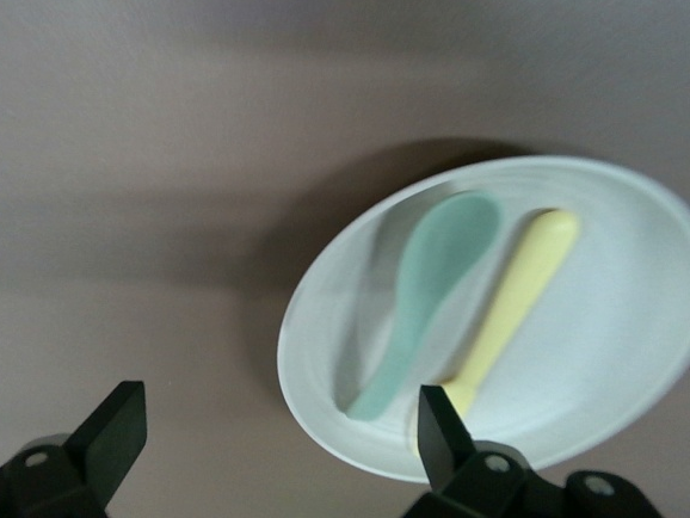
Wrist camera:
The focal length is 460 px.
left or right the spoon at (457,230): right
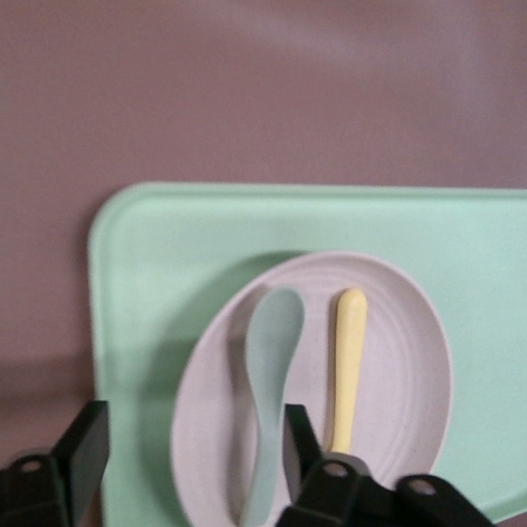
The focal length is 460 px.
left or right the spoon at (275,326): right
